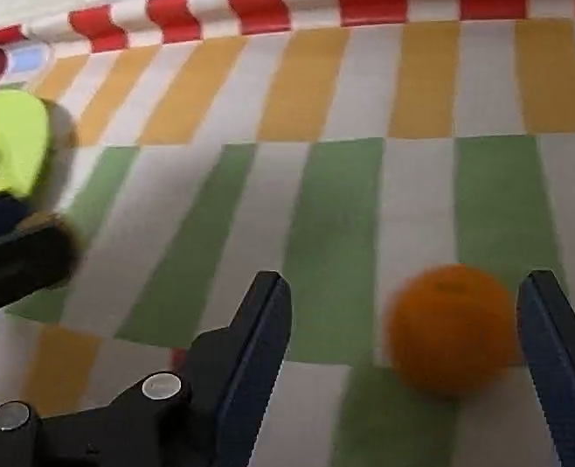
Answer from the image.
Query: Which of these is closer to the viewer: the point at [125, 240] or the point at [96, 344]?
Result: The point at [96, 344]
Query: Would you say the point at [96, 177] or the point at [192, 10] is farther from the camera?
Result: The point at [192, 10]
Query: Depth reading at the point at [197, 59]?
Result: 34.3 cm
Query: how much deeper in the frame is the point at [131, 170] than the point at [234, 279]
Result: 6.3 cm
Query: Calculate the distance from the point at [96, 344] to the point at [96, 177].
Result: 10.8 cm
